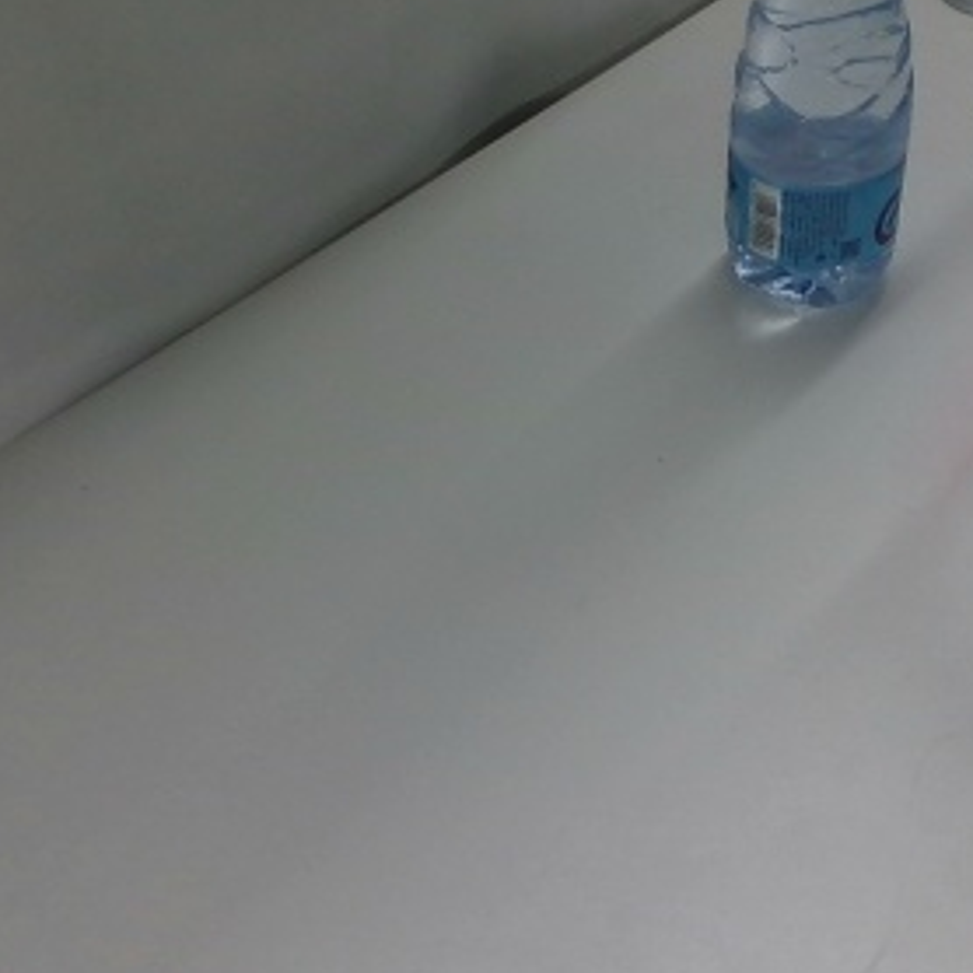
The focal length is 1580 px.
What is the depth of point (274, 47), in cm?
57.2
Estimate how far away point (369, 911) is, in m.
0.451
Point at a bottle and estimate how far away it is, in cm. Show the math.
Pixel: (817, 82)
Opposite edges: (735, 68), (912, 90)
Size in the image = sqrt((912 - 735)^2 + (90 - 68)^2) = 178 px
Actual size ≈ 6.0 cm
Distance from the camera = focal length * actual size / size in the image = 1580 * 6.0 / 178 = 53.3 cm
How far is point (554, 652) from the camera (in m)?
0.502
